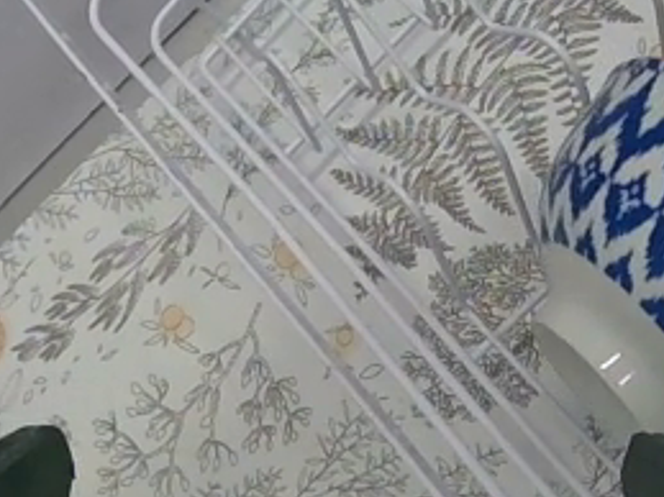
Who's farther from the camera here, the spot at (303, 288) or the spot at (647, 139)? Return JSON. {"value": "spot at (303, 288)"}
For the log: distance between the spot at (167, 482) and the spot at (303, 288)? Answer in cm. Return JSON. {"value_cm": 9.4}
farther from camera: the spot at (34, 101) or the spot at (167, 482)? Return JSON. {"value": "spot at (34, 101)"}
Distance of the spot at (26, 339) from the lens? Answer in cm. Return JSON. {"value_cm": 44.5}
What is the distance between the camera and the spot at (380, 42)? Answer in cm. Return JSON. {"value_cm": 40.1}
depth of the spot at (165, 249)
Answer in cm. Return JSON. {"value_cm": 42.5}
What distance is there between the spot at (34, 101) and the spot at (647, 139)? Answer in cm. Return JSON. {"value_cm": 32.6}
